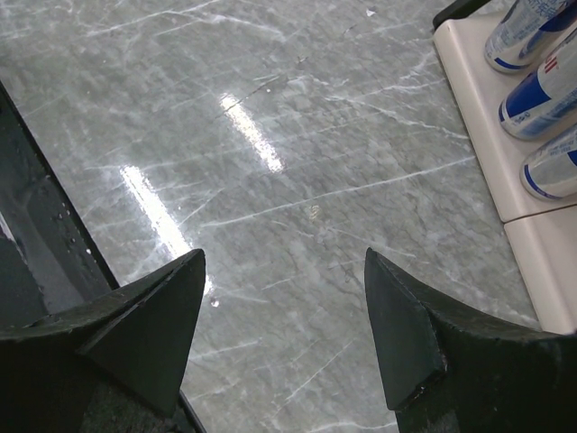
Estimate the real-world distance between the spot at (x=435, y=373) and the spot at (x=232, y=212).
~12.8 inches

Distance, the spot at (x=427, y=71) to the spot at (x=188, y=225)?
The distance is about 12.6 inches.

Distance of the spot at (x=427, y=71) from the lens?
Its depth is about 16.0 inches.

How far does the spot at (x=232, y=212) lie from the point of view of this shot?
Depth: 15.0 inches.

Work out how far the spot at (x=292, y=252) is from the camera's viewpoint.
Estimated at 14.5 inches.

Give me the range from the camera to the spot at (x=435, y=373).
It's about 2.8 inches away.

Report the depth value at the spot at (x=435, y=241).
The depth is 14.3 inches.

